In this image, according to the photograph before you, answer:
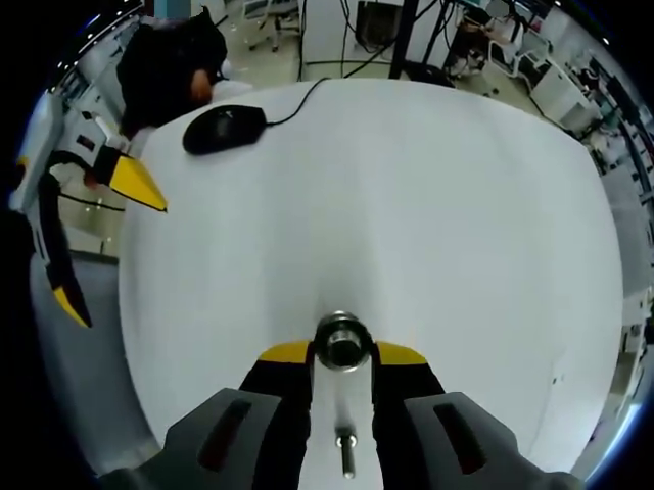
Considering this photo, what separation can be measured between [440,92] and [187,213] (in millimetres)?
378

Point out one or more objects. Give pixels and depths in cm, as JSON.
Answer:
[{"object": "large bolt", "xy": [340, 341], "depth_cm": 11.5}]

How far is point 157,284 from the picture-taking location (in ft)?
0.582

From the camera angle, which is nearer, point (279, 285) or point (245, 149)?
point (279, 285)

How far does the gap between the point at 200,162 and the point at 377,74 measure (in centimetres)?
151.5

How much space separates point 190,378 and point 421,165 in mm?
329

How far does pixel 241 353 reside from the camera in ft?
0.540

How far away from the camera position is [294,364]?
3.13 inches

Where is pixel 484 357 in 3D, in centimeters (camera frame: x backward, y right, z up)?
(-15.9, 15.1, -10.9)

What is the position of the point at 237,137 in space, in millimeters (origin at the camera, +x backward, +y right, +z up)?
(-198, -107, 124)

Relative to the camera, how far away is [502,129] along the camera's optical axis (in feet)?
0.728

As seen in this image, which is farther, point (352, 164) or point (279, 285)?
point (352, 164)

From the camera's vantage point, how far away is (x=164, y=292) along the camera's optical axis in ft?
0.576

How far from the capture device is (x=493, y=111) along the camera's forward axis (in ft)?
0.753

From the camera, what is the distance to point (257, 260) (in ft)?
0.600

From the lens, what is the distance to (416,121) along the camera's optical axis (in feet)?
0.712

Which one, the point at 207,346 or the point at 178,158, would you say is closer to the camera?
the point at 207,346

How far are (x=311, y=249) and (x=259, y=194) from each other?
76mm
